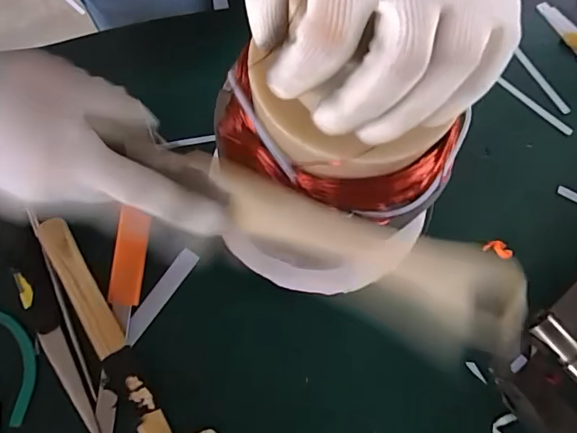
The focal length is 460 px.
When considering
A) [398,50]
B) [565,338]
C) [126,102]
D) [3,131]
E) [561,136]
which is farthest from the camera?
[561,136]

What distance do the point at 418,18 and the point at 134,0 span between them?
1.376 feet

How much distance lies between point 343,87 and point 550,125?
0.386 m

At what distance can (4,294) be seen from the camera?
0.379m

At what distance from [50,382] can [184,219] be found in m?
0.243

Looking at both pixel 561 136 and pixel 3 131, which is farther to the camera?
pixel 561 136

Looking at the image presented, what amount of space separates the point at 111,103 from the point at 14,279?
0.720 feet

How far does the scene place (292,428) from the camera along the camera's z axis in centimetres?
38.4

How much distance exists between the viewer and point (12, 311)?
37.7 centimetres

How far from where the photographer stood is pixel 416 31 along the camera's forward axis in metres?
0.164

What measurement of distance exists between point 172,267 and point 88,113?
19.1cm

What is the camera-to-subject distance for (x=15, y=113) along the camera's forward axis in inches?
8.26

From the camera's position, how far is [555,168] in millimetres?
467

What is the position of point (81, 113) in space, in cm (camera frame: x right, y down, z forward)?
(-11.1, -5.5, 23.7)

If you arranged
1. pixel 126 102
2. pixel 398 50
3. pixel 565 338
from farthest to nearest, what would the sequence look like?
pixel 565 338, pixel 126 102, pixel 398 50

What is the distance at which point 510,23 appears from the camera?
0.602 ft

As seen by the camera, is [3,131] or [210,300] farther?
[210,300]

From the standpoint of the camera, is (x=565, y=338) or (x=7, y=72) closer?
(x=7, y=72)

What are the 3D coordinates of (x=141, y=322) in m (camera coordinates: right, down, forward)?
(-0.125, 0.088, 0.388)

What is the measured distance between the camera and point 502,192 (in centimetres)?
46.9

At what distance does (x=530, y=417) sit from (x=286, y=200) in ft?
0.917

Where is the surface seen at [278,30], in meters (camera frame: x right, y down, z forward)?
(-0.005, -0.083, 0.201)

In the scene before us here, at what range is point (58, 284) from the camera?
0.383m
